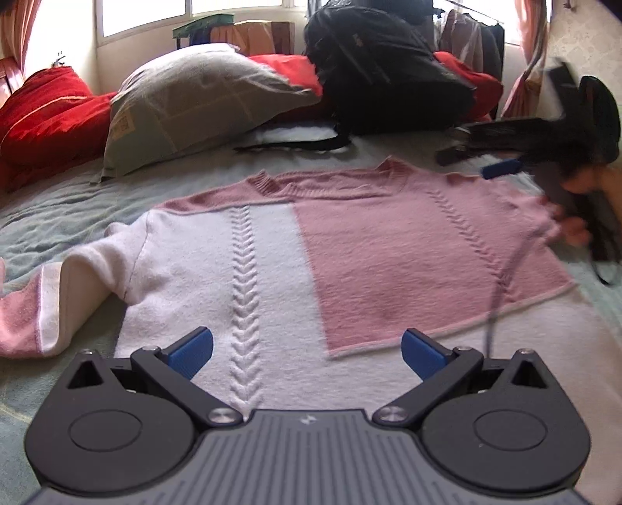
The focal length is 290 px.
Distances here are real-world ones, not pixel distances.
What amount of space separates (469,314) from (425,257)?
70 millimetres

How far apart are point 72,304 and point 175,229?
0.142 m

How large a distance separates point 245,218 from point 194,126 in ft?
0.995

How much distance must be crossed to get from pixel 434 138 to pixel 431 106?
0.077 metres

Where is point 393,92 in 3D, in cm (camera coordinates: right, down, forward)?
(15.8, -31.3, 45.3)

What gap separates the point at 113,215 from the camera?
1.095 ft

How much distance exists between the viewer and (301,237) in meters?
0.272

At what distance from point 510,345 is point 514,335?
0.45 inches

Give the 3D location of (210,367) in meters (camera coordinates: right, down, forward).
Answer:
(-0.063, 0.068, 0.171)

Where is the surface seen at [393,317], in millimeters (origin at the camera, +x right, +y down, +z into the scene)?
(62, 41, 202)

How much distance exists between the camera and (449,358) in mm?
93

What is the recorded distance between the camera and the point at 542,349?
0.169 m

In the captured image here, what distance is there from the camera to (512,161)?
26.7 centimetres

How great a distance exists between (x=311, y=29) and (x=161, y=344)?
0.741 meters

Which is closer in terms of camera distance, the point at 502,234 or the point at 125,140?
the point at 502,234

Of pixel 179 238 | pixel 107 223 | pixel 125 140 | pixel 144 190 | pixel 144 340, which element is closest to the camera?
pixel 144 340

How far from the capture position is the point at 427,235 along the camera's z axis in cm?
27.5

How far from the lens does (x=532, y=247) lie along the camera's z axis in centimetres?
25.6

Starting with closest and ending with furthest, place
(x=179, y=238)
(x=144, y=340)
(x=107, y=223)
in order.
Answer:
(x=144, y=340), (x=179, y=238), (x=107, y=223)

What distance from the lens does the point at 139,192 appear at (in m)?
0.385

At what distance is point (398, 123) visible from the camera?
1.783ft

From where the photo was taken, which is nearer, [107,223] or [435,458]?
[435,458]

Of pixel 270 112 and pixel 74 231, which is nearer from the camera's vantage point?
pixel 74 231
